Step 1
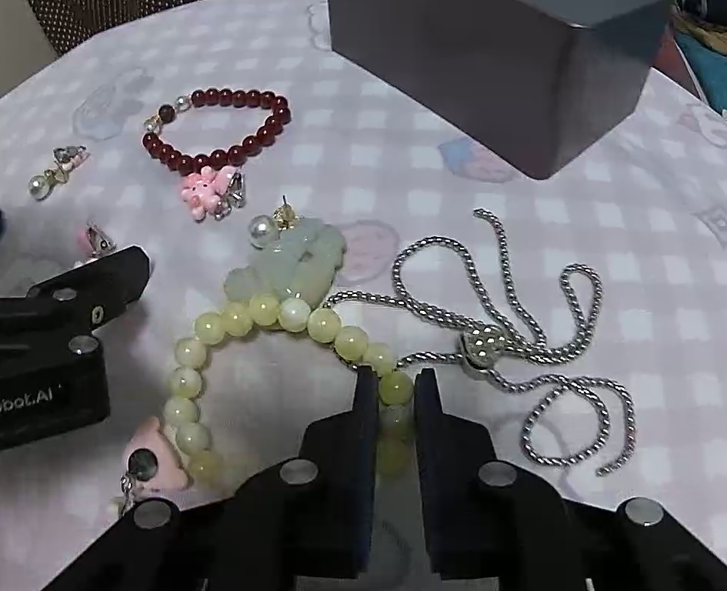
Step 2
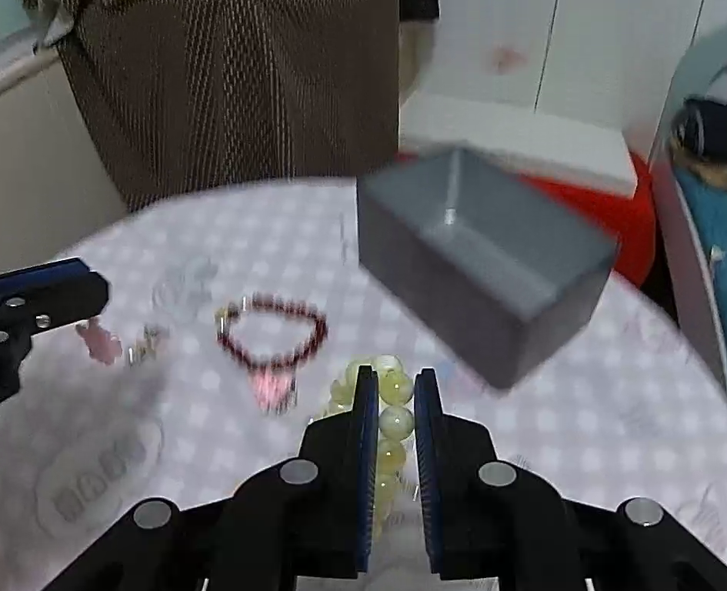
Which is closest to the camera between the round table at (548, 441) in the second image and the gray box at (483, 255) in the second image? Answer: The round table.
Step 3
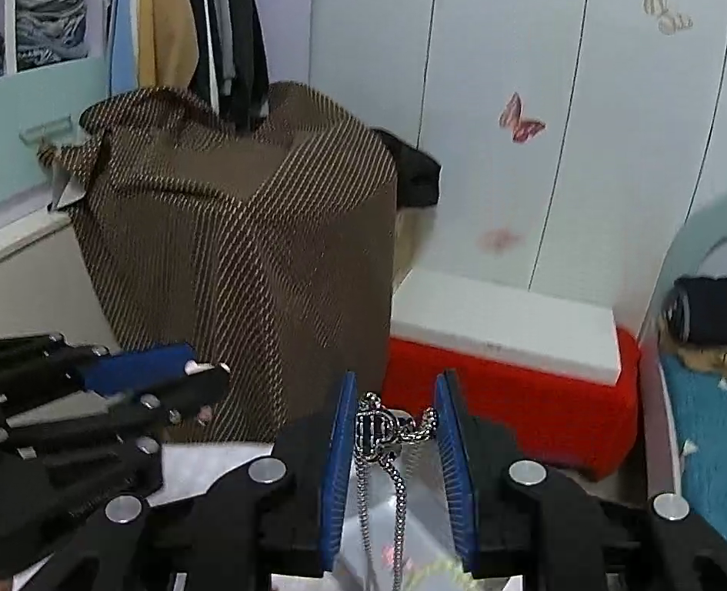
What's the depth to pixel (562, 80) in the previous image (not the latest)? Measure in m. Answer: 1.151 metres.
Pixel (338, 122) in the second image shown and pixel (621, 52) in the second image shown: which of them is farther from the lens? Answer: Pixel (621, 52) in the second image shown.
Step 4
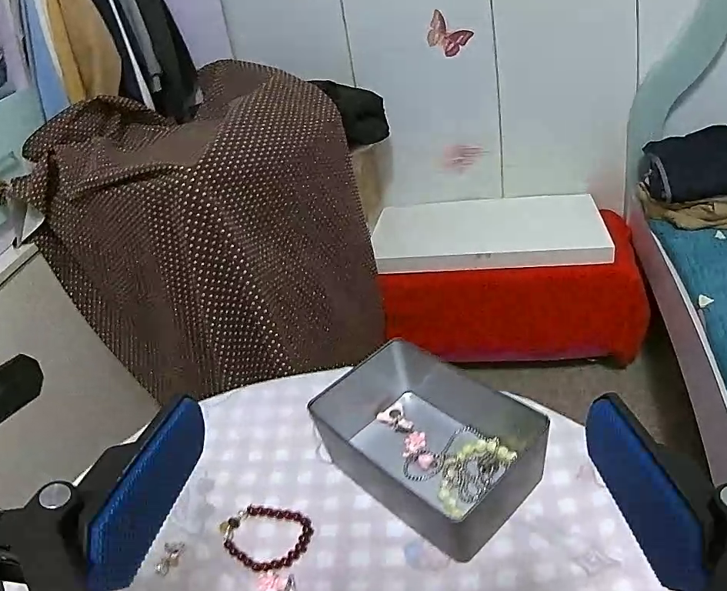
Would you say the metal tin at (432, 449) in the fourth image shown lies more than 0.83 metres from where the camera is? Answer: No.
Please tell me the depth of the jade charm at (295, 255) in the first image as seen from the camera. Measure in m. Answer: 0.157 metres.
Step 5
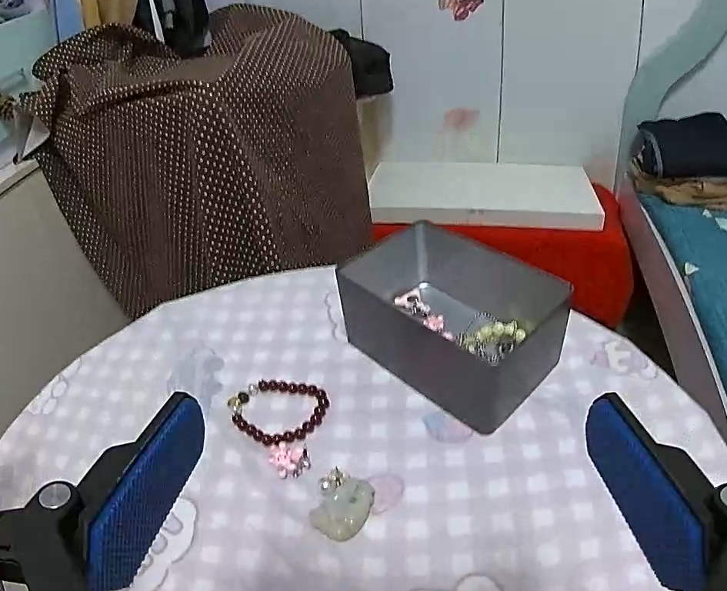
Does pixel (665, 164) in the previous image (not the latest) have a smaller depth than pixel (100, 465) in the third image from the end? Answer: No.
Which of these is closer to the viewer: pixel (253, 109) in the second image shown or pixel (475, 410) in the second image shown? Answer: Pixel (475, 410) in the second image shown.
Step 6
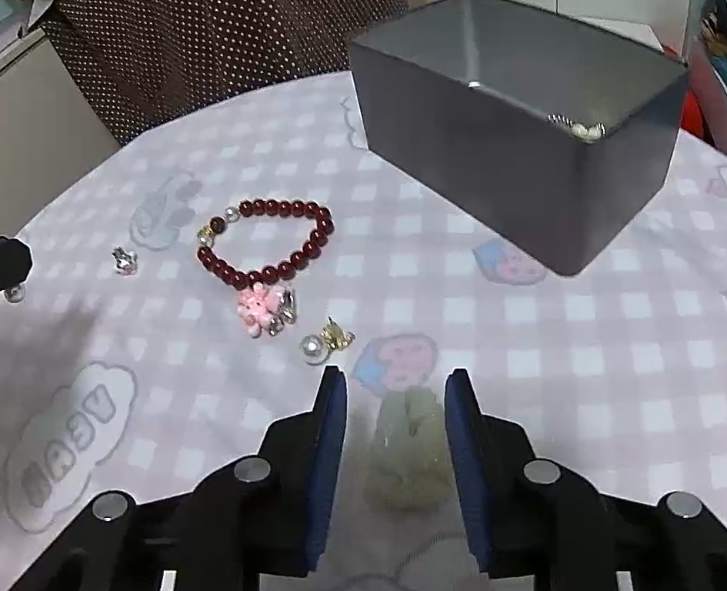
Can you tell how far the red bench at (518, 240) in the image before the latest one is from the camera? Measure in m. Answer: 1.122 metres.
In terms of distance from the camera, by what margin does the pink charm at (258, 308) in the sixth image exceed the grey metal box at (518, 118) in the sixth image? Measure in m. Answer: 0.049 metres.
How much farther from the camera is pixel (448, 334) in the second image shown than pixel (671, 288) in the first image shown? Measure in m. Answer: 0.131 metres.
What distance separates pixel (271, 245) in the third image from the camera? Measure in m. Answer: 0.722 metres.
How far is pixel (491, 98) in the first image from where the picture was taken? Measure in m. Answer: 0.166 metres.
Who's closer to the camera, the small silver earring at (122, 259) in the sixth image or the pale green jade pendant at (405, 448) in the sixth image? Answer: The pale green jade pendant.
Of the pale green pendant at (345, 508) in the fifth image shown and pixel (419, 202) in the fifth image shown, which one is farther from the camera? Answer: Pixel (419, 202) in the fifth image shown.
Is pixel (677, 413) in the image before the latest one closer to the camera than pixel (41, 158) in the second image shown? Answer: Yes.
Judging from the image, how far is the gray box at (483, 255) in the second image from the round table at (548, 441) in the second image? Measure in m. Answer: 0.150 metres.
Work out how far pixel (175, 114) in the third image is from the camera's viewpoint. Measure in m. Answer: 0.985 metres.
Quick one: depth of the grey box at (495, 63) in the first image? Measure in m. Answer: 0.153 metres.
